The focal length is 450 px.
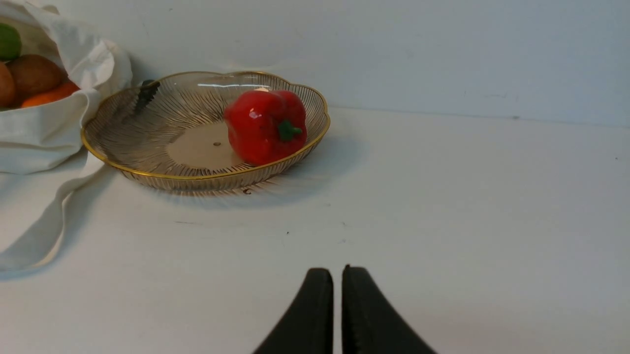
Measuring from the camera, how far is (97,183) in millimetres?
419

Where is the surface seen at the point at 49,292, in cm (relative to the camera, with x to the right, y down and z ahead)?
(-19.1, 7.5, 31.1)

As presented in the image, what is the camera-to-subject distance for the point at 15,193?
1.325 feet

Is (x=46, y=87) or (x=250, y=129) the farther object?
(x=46, y=87)

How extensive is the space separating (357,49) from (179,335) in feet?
1.194

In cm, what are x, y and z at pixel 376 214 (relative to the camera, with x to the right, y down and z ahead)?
(4.5, 2.6, 38.5)

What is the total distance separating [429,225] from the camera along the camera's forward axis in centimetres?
37.4

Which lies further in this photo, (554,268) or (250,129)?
(250,129)

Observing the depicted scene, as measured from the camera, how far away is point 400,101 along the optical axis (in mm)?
543

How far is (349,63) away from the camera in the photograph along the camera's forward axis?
525mm

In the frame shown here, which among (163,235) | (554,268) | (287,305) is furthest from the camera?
(163,235)

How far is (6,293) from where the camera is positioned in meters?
0.310

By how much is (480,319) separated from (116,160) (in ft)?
1.131

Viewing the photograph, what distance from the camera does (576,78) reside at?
0.491m

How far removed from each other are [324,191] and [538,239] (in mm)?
184

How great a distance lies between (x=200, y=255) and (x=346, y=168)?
170 mm

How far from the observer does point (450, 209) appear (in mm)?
391

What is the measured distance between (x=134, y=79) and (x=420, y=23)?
1.219 ft

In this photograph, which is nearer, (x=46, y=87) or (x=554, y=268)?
(x=554, y=268)

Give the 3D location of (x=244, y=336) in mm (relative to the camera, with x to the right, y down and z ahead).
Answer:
(-51, 96, 284)

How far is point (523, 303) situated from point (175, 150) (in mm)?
354

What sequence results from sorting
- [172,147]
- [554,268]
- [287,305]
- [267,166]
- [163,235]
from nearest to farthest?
[287,305]
[554,268]
[163,235]
[267,166]
[172,147]

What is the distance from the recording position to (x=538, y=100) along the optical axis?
0.514 metres
